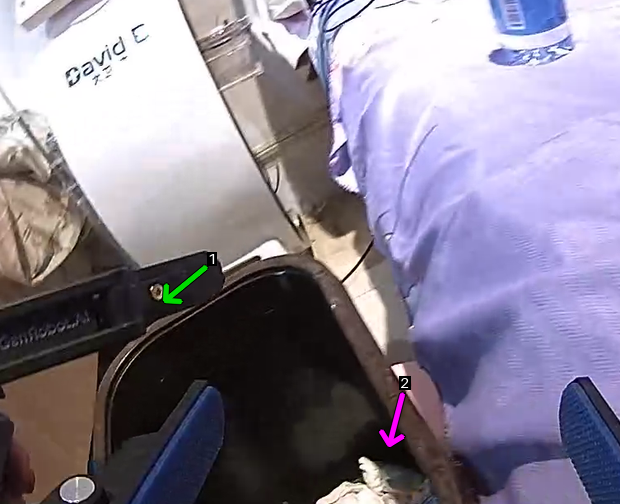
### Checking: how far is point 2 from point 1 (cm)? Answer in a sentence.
The straight-line distance between point 2 and point 1 is 40.8 cm.

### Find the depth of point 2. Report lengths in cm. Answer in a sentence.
The range from the camera to point 2 is 50.2 cm.

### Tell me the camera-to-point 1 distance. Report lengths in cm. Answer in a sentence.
In camera coordinates, point 1 has a depth of 16.2 cm.

